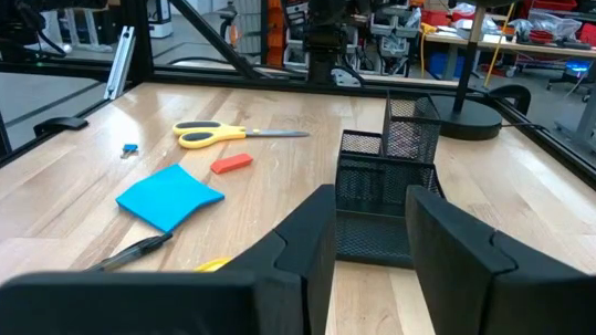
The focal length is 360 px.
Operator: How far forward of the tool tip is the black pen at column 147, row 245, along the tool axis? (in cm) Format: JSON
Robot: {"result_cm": 15.1}
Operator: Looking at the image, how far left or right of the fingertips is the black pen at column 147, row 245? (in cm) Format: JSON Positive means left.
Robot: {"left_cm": 17.0}
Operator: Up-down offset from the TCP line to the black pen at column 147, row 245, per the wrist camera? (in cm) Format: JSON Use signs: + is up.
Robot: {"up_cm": -13.6}
